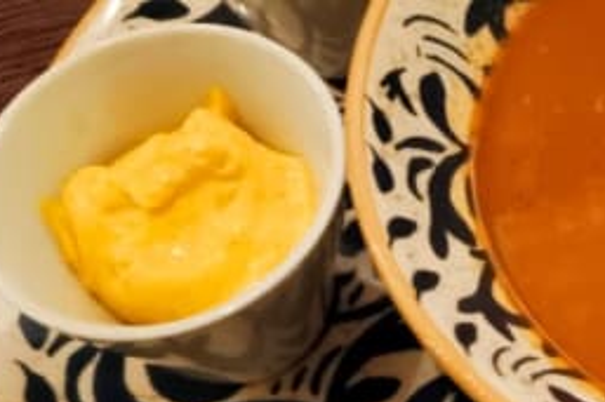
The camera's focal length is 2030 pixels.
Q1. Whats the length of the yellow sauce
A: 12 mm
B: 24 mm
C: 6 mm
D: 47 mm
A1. D

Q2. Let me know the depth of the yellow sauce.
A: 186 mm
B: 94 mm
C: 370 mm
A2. C

